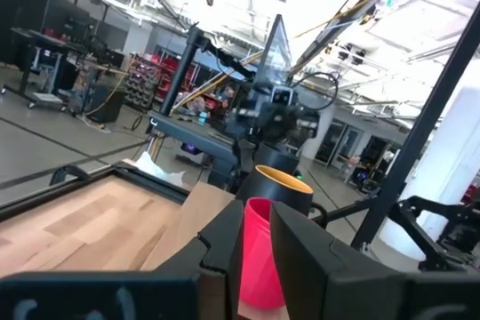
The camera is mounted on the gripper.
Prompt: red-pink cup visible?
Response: Yes

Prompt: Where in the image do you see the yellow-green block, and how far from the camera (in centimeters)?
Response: Yellow-green block not found

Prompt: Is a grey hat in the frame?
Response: No

